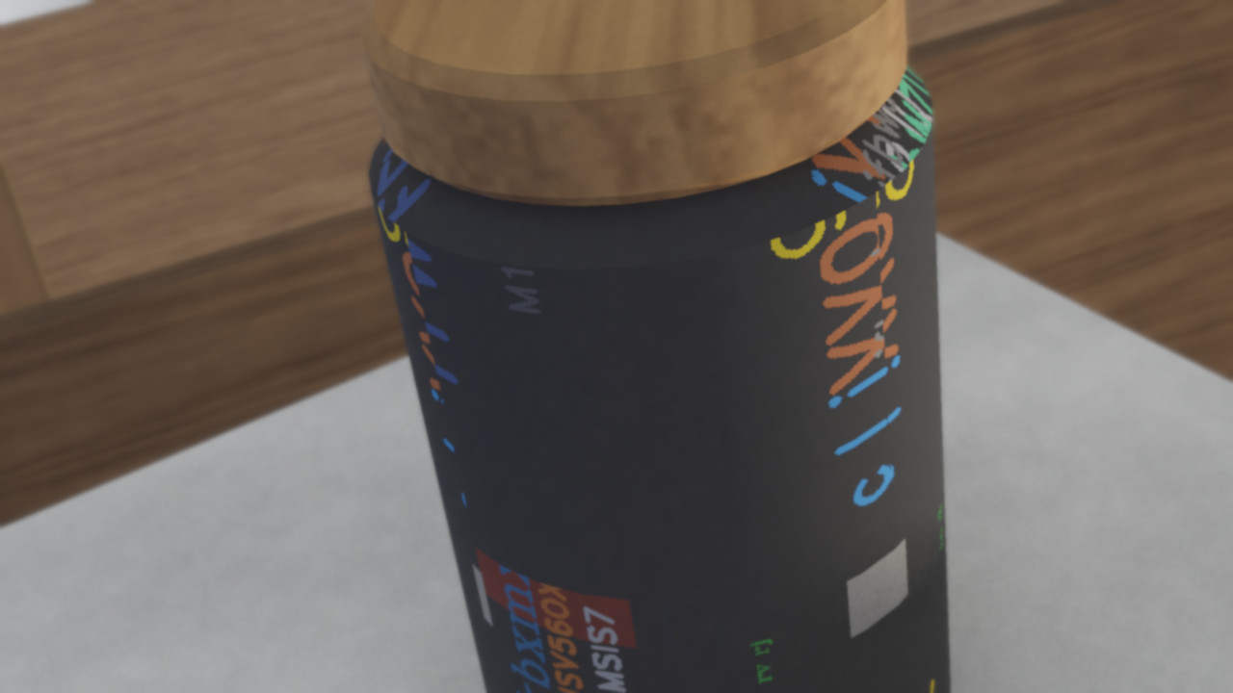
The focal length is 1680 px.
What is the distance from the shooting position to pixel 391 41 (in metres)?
0.184

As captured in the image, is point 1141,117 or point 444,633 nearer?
point 444,633

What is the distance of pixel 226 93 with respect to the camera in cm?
387.6

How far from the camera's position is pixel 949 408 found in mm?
314

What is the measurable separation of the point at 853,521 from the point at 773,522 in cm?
1.2

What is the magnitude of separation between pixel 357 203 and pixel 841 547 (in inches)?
124.31

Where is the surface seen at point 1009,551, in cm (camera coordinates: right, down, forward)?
(6.5, 3.4, 27.8)

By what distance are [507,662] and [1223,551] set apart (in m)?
0.123

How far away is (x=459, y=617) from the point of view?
28.2 cm

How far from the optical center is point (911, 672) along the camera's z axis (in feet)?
0.729

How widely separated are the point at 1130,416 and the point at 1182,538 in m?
0.035

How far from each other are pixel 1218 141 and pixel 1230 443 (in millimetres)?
686

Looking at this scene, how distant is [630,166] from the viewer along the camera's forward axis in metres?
0.172

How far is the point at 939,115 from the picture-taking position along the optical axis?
848 millimetres

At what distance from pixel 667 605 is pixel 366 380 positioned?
16.1cm

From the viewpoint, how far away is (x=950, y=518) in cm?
28.7

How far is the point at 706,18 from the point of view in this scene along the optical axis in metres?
0.178

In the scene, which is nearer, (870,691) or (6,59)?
(870,691)

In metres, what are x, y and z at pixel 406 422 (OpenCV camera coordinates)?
(-0.042, 0.015, 0.334)

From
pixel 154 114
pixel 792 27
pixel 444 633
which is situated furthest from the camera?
pixel 154 114

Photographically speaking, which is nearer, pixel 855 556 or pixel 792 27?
pixel 792 27

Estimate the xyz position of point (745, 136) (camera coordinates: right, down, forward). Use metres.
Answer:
(0.013, -0.022, 0.173)

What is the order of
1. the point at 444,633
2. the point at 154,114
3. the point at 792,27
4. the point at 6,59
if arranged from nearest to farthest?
the point at 792,27 → the point at 444,633 → the point at 154,114 → the point at 6,59
